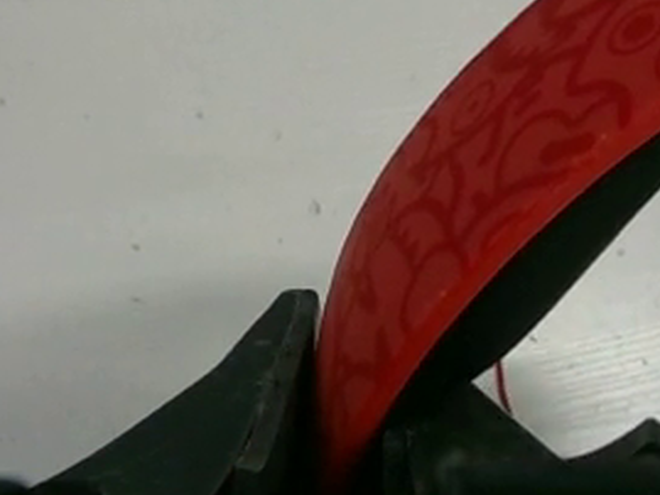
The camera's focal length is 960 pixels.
[request] How far is the surface at <406, 260> from the surface at <349, 447>?
[reply] 0.8 in
[request] What is the distance between the surface at <501, 236> and the surface at <496, 106>, measured point to point?
[reply] 0.7 in
[request] Pick the nearer of the surface at <155, 126> and the surface at <447, 385>.
[reply] the surface at <447, 385>
[request] What's the range from the camera to the surface at <496, 106>?
[reply] 3.9 in
[request] Check if the surface at <175, 486> is closer to camera than the surface at <349, 447>. Yes or no?
[reply] yes
